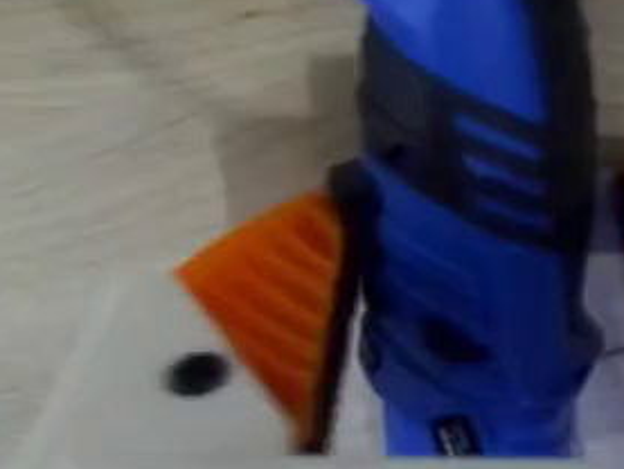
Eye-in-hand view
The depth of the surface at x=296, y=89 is 0.196 m.
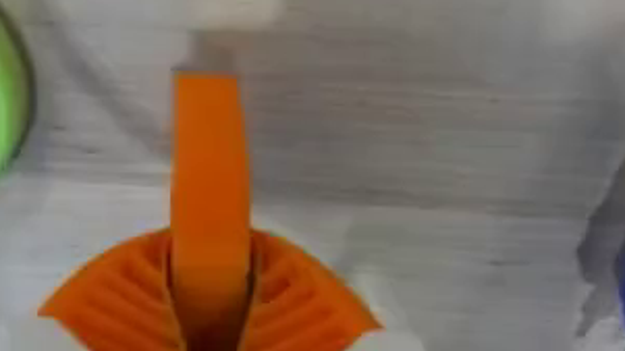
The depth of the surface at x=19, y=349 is 0.145 m.
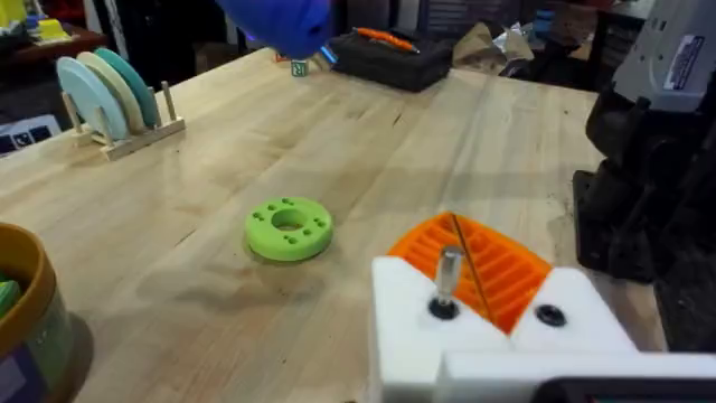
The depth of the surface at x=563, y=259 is 0.425 m.
